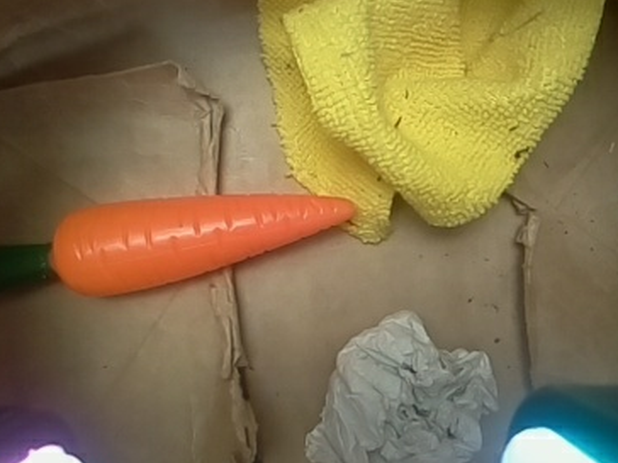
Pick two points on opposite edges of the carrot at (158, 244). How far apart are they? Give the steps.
Real size ~ 2.5 cm
Endpoints: (152, 201), (164, 283)
Apparent size = sqrt((164 - 152)**2 + (283 - 201)**2) = 83 px
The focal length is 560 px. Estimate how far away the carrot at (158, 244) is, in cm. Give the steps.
Distance = focal length * real size / apparent size = 560 * 2.5 / 83 = 16.9 cm
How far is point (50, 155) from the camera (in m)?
0.186
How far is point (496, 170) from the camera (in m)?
0.157
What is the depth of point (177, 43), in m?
0.186
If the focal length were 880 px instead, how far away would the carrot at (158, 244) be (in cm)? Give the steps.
Distance = focal length * real size / apparent size = 880 * 2.5 / 83 = 26.5 cm
